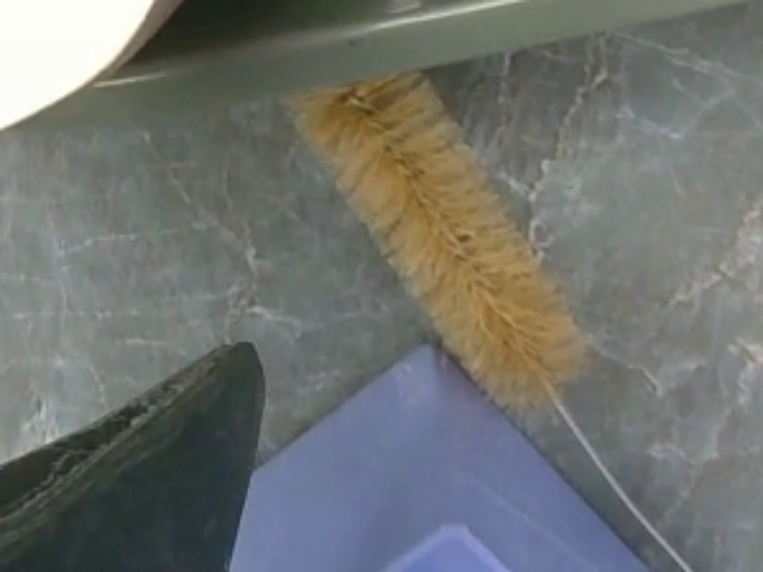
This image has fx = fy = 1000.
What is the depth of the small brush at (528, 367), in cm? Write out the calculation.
Physical size ~ 2.5 cm
Opposite edges: (487, 395), (581, 332)
Apparent size = sqrt((581 - 487)**2 + (395 - 332)**2) = 113 px
Depth = focal length * physical size / apparent size = 1000 * 2.5 / 113 = 22.1 cm
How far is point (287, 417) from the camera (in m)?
0.233
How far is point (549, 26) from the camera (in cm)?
14.5
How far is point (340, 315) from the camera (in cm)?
22.5
